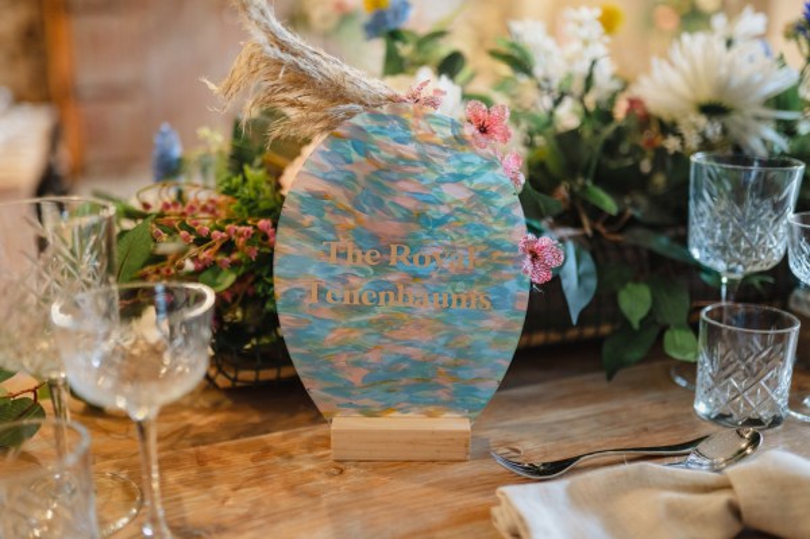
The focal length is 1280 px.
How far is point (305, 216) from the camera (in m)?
0.891
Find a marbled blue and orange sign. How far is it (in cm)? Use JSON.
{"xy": [401, 268], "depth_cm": 89.5}
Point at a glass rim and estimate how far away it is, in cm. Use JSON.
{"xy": [161, 284], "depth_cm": 79.6}
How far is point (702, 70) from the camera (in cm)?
112.4
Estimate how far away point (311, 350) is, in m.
0.904
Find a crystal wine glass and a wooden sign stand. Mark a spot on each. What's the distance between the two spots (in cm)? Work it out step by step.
Crystal wine glass: at (739, 218), depth ≈ 100.7 cm
Wooden sign stand: at (400, 438), depth ≈ 90.5 cm
Offset across the image ≈ 31.1 cm
Depth offset = 100.7 - 90.5 = 10.2 cm
Straight-line distance = √(offset across the image² + depth offset²) = √(31.1² + 10.2²) = 32.7 cm
